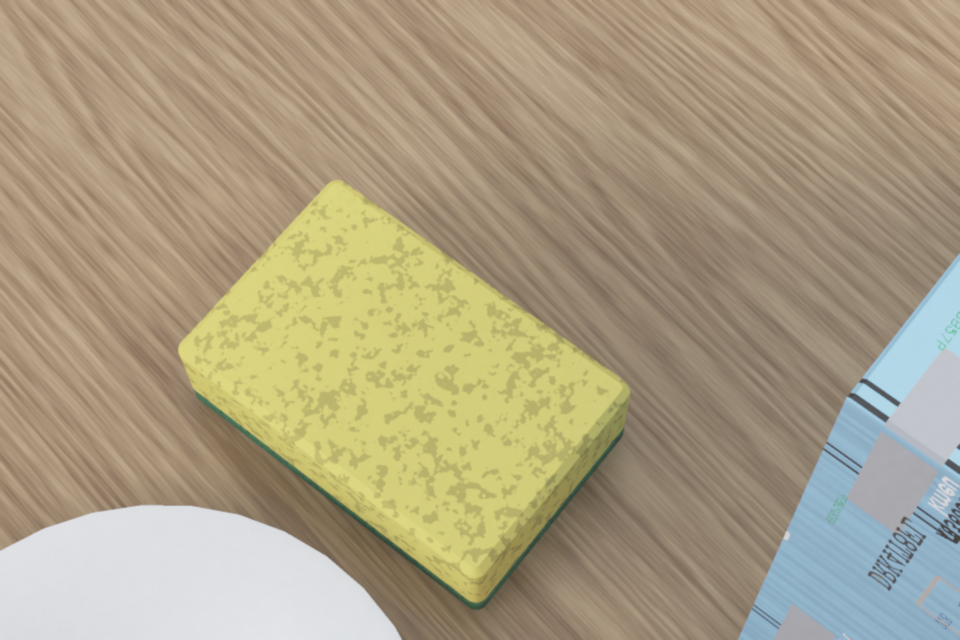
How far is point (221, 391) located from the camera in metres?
0.474

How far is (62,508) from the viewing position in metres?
0.490

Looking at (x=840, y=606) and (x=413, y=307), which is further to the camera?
(x=413, y=307)

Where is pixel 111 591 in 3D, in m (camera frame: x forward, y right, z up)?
(0.469, -0.092, -0.068)

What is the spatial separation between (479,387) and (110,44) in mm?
166

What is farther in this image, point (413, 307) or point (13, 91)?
point (13, 91)

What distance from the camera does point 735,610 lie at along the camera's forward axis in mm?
476

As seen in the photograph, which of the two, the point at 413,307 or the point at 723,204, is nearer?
the point at 413,307

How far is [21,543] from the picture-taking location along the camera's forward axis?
46.9cm

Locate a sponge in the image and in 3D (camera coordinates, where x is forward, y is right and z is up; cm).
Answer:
[406,391], at (46.7, -1.8, -1.8)

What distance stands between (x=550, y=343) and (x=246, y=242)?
100mm

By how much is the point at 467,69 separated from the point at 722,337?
110 mm

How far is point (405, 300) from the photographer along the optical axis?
47.8 centimetres

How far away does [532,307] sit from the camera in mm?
511

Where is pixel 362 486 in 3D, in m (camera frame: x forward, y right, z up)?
(0.458, -0.029, -0.041)

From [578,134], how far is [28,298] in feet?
0.525

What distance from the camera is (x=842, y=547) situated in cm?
32.7

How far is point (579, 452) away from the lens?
0.462m
